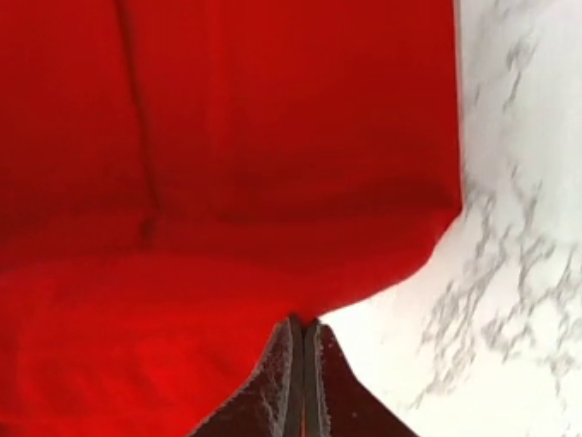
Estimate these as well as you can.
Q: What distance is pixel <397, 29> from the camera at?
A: ~26.1 centimeters
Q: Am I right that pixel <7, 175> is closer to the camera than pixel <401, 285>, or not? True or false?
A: false
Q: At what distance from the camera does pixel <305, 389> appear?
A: ~10.4 centimeters
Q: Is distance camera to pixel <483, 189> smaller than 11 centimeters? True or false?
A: false
